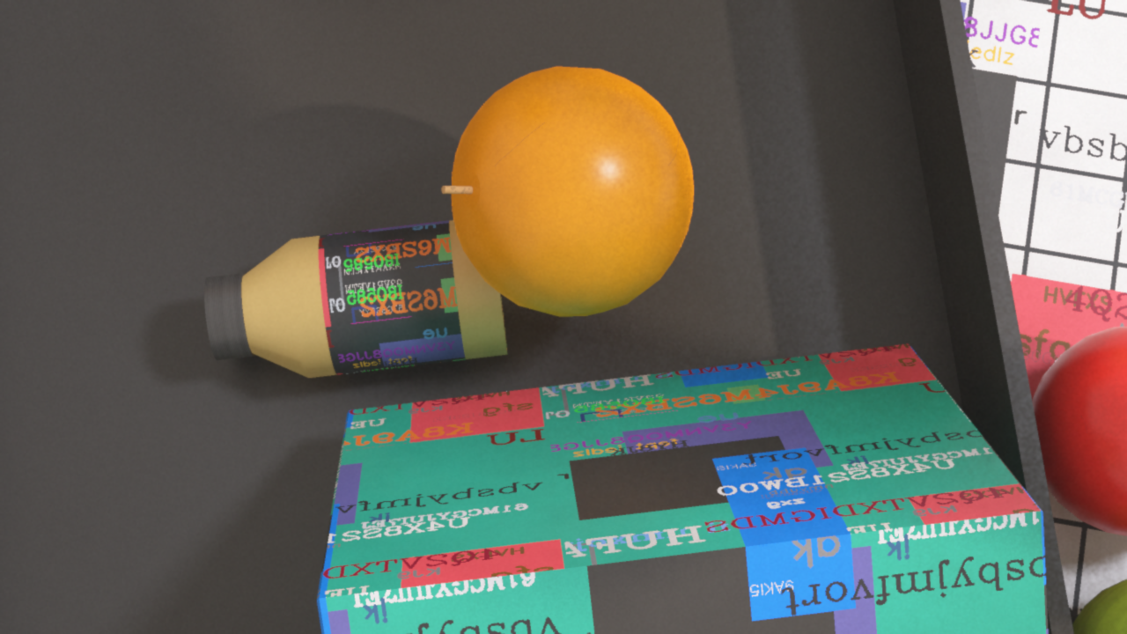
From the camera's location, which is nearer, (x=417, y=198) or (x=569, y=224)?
(x=569, y=224)

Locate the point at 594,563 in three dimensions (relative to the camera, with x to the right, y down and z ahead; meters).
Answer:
(0.009, 0.067, 0.533)

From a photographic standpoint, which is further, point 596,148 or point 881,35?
point 881,35

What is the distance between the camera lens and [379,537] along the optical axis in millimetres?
568

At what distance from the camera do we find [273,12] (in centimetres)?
75.5

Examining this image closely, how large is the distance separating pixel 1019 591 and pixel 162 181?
0.363 meters

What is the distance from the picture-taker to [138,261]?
0.732 m

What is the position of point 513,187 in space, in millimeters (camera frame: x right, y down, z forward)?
(-16, -41, 620)

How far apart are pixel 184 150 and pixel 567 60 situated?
14.9 centimetres

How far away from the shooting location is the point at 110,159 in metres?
0.741

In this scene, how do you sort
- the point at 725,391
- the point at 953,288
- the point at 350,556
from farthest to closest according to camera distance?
the point at 953,288 > the point at 725,391 > the point at 350,556

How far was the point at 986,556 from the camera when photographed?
538 millimetres

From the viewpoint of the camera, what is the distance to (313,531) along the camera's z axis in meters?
0.708

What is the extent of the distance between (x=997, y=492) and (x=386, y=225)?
27.6 cm

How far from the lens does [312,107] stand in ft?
2.447

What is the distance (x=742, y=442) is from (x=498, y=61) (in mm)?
210

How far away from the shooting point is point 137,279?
73.0 centimetres
